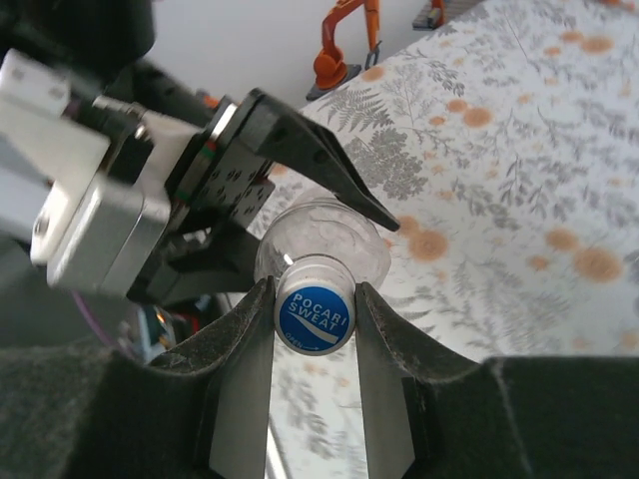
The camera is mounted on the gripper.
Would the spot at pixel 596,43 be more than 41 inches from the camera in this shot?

no

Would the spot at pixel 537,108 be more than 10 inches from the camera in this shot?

yes

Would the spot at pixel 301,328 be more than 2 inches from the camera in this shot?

yes

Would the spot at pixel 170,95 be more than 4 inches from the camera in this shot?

yes

